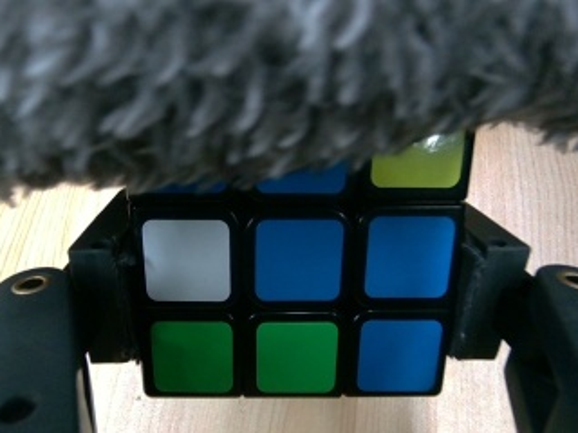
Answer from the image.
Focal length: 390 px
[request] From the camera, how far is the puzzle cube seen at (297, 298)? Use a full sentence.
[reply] The picture puts the puzzle cube seen at (297, 298) at a depth of 0.080 m.
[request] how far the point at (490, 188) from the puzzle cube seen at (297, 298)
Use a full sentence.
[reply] Between the point at (490, 188) and the puzzle cube seen at (297, 298), the distance is 0.138 m.
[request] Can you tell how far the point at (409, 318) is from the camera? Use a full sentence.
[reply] The picture puts the point at (409, 318) at a depth of 0.081 m.
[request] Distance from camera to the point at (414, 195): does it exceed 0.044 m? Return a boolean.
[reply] True
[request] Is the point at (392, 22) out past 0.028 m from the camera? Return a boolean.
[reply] True
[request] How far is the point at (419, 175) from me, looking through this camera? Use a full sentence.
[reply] From where the picture was taken, the point at (419, 175) is about 0.075 m away.
